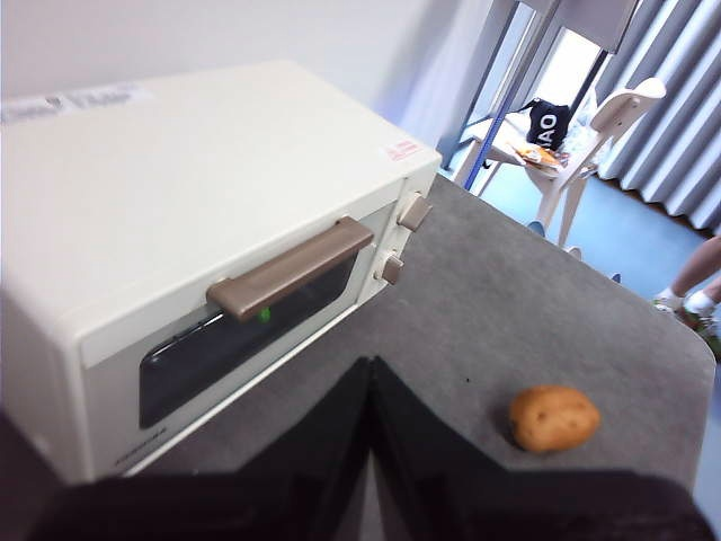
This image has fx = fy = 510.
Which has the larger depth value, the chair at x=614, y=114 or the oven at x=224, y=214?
chair
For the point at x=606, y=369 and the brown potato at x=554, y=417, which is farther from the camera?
point at x=606, y=369
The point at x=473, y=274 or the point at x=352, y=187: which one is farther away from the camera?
point at x=473, y=274
